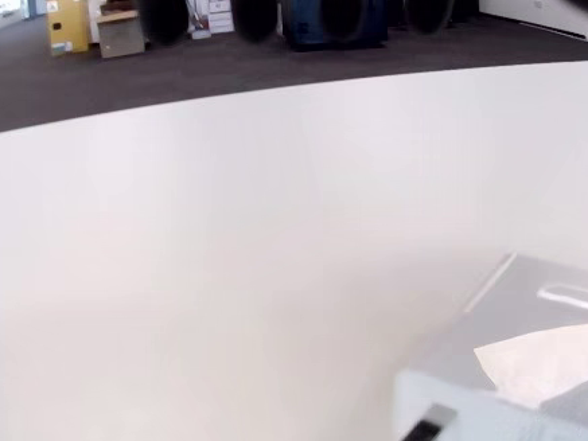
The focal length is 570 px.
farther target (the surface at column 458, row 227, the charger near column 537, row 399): surface at column 458, row 227
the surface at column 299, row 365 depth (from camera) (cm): 16.4
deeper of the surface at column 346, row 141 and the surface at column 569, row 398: surface at column 346, row 141
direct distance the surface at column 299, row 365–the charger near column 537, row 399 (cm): 7.8
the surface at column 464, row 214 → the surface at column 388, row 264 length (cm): 5.7
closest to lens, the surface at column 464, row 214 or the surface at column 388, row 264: surface at column 388, row 264
